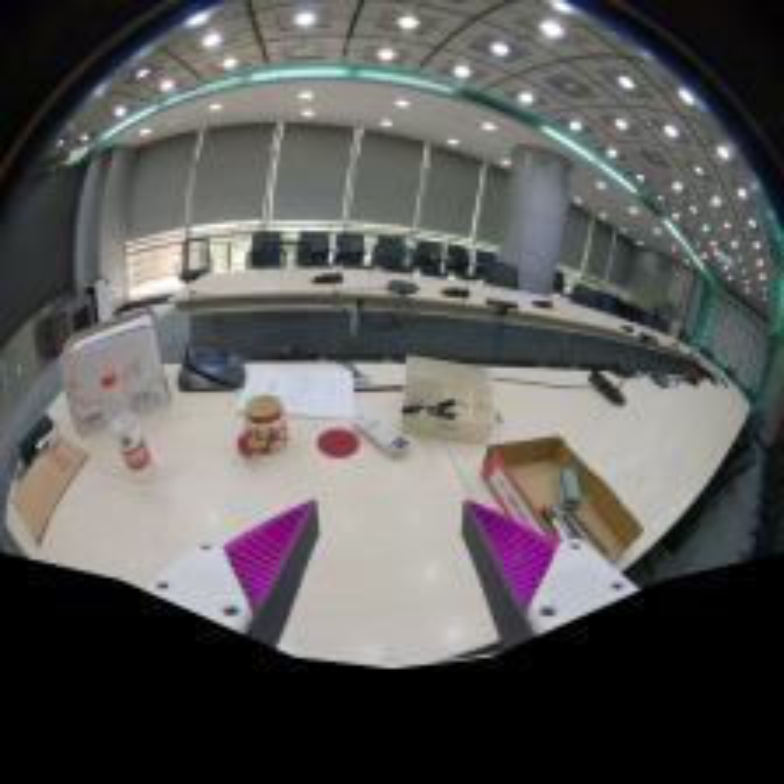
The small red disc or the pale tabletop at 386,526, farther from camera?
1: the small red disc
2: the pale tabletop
1
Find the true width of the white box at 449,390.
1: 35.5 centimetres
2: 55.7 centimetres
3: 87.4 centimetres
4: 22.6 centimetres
4
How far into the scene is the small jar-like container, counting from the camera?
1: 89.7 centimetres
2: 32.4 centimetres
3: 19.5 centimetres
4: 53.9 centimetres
4
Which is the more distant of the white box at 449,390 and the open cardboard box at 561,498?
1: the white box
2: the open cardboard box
1
